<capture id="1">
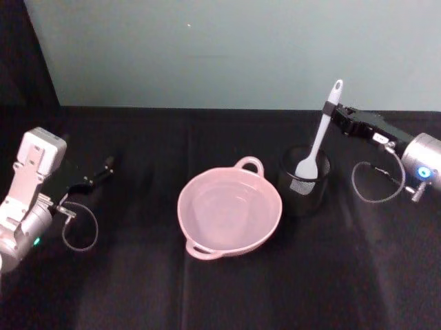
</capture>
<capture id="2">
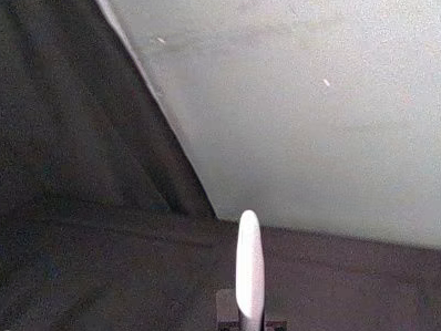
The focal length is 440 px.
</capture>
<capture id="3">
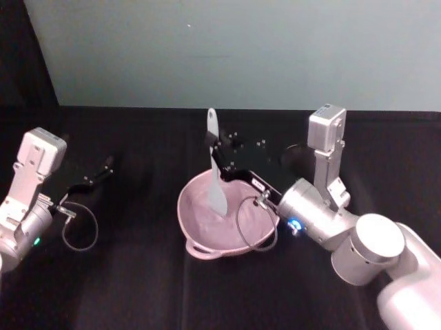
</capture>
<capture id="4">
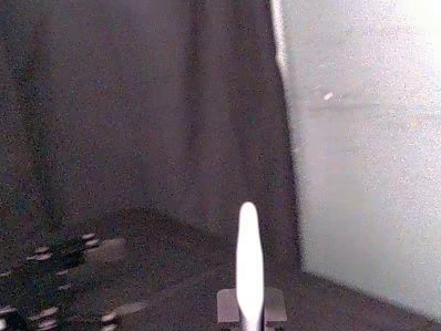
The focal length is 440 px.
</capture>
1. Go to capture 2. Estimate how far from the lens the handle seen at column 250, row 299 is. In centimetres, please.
15.0
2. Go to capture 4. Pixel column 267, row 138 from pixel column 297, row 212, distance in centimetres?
16.9
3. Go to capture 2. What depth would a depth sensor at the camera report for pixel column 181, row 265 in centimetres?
52.1
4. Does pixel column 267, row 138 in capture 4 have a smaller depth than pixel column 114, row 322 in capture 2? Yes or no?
No.
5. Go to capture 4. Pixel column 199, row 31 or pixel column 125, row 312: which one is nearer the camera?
pixel column 125, row 312
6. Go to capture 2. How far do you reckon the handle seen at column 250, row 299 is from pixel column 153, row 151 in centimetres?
85.9
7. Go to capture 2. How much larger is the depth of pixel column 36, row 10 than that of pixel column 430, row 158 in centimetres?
15.0
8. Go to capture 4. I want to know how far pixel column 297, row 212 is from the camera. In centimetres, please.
91.8
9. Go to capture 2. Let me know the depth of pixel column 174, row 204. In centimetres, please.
106.5
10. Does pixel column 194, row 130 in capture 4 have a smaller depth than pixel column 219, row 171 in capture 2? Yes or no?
Yes.
